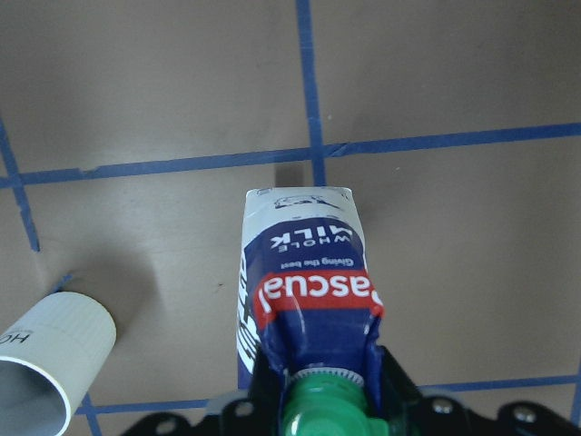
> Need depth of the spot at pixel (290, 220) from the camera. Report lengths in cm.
19.6 centimeters
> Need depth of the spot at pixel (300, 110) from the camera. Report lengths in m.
0.320 meters
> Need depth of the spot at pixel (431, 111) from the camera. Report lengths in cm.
32.0 centimeters
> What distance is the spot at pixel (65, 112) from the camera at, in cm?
32.2 centimeters
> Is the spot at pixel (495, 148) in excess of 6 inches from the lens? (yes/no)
yes
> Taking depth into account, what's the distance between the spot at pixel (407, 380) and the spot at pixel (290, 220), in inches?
3.7 inches
